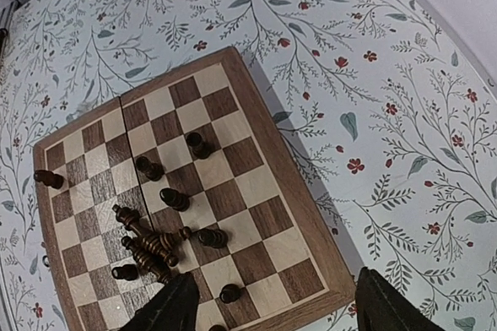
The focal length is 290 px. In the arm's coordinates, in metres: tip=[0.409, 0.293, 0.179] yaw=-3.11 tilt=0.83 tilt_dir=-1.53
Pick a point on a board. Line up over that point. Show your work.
Board: at (248, 192)
Spot straight below the gripper: (277, 266)
Offset right in the picture: about -0.024 m
Offset up in the picture: about 0.066 m
Picture right, in the arm's axes = (cos(yaw), sin(yaw)) = (cos(-3.11), sin(-3.11)) = (-1.000, -0.032)
Picture up, in the arm's axes = (-sin(yaw), cos(yaw)) = (0.032, -1.000)
Move = offset right * picture right + offset up * picture up = -0.024 * (-1.000, -0.032) + 0.066 * (0.032, -1.000) = (0.026, -0.065) m
Target = tip + move = (0.409, 0.293) + (0.026, -0.065) = (0.435, 0.228) m
Distance to move = sqrt(0.026^2 + (-0.065)^2) = 0.070 m
Already lined up (within 0.02 m)? 0.070 >= 0.02, so no
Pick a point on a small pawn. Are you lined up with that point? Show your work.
Small pawn: at (53, 180)
Spot straight below the gripper: (277, 266)
Offset right in the picture: about -0.235 m
Offset up in the picture: about 0.070 m
Picture right, in the arm's axes = (cos(yaw), sin(yaw)) = (cos(-3.11), sin(-3.11)) = (-1.000, -0.032)
Picture up, in the arm's axes = (-sin(yaw), cos(yaw)) = (0.032, -1.000)
Move = offset right * picture right + offset up * picture up = -0.235 * (-1.000, -0.032) + 0.070 * (0.032, -1.000) = (0.237, -0.062) m
Target = tip + move = (0.409, 0.293) + (0.237, -0.062) = (0.646, 0.231) m
Distance to move = sqrt(0.237^2 + (-0.062)^2) = 0.245 m
Lined up (within 0.02 m)? 0.245 >= 0.02, so no
